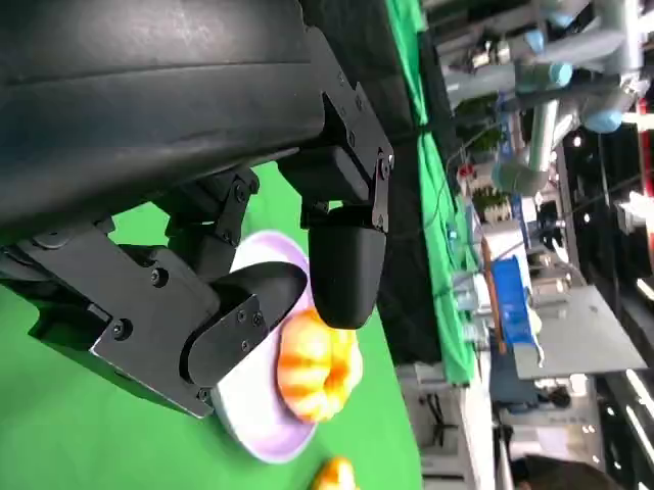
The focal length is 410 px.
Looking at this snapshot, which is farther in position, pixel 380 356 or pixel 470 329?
pixel 470 329

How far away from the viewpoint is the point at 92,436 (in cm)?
21.0

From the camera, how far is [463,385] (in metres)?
1.070

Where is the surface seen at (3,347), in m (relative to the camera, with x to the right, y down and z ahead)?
(-0.150, 0.046, 0.181)

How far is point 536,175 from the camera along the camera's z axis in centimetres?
140.2

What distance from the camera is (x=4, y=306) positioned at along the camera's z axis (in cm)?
18.4

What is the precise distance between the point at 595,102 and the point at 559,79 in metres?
0.358

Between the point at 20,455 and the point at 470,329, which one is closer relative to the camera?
the point at 20,455

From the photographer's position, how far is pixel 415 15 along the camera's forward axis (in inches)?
39.39

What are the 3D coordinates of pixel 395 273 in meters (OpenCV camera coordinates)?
(0.162, 0.068, 1.030)

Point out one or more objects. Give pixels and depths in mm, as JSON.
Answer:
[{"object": "bread", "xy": [316, 369], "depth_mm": 365}, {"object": "plate", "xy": [255, 433], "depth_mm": 326}]

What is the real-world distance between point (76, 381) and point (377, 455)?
1.564ft

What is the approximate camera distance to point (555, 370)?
123.3cm

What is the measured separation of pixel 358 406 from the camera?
0.547 meters

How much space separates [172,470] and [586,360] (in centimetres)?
135.3

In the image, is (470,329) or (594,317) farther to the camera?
(594,317)

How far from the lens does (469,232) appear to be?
4.804ft

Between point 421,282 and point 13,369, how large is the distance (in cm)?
91.7
